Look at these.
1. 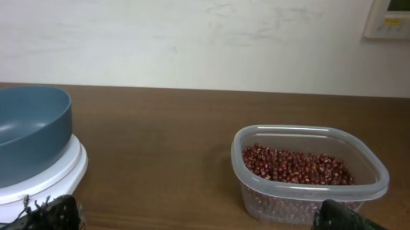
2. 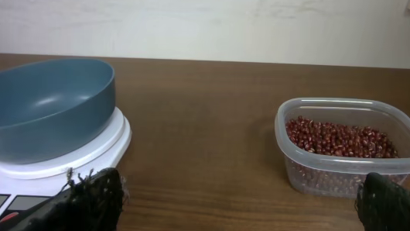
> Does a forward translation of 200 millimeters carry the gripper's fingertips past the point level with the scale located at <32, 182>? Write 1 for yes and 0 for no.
1
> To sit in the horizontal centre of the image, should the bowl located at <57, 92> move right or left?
right
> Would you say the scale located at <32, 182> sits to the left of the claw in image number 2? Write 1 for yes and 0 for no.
1
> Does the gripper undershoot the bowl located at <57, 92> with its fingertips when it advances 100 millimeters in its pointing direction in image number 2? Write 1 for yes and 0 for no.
1
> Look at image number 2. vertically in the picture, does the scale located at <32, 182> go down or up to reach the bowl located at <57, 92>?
up
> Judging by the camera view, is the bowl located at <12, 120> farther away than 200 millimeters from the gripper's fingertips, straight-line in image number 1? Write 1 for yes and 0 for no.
1
